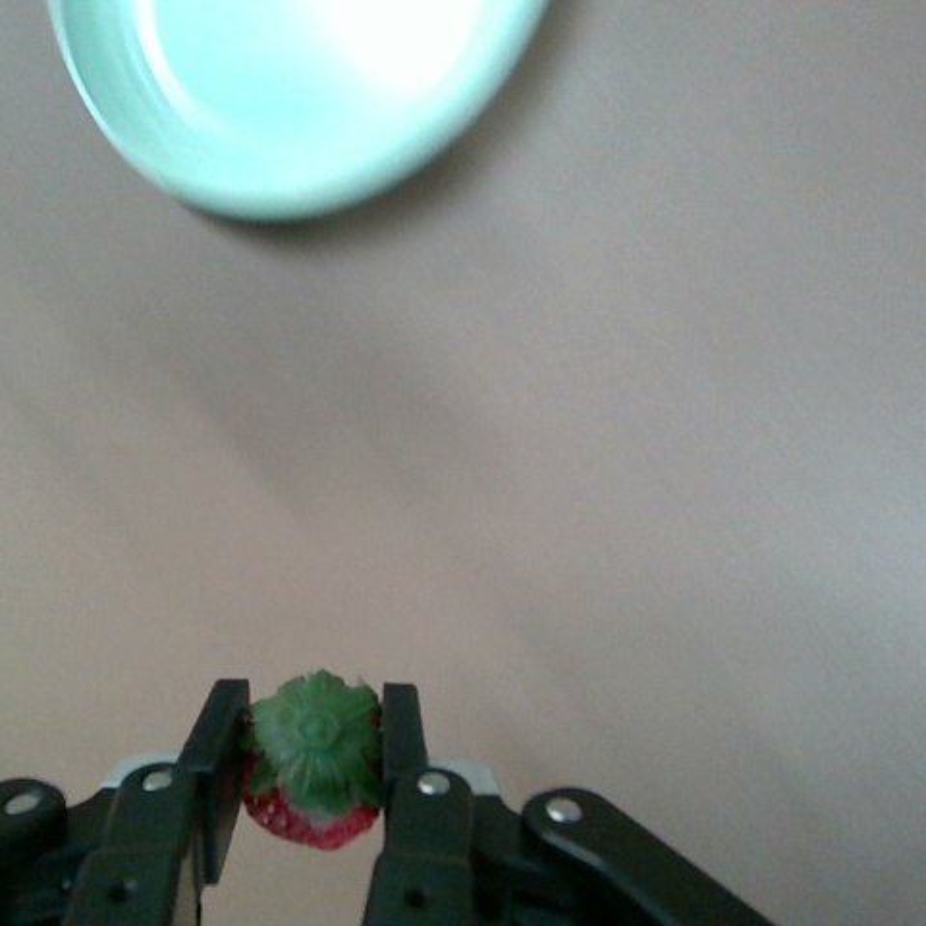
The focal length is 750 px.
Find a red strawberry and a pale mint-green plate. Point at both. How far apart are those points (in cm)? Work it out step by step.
Red strawberry: at (309, 786), depth ≈ 13.1 cm
Pale mint-green plate: at (259, 107), depth ≈ 28.5 cm
Offset in the image plane ≈ 19.7 cm
Depth offset = 28.5 - 13.1 = 15.4 cm
Distance = √(offset in the image plane² + depth offset²) = √(19.7² + 15.4²) = 25.0 cm
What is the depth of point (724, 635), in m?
0.258
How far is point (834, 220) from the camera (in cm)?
23.2
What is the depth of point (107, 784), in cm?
12.5
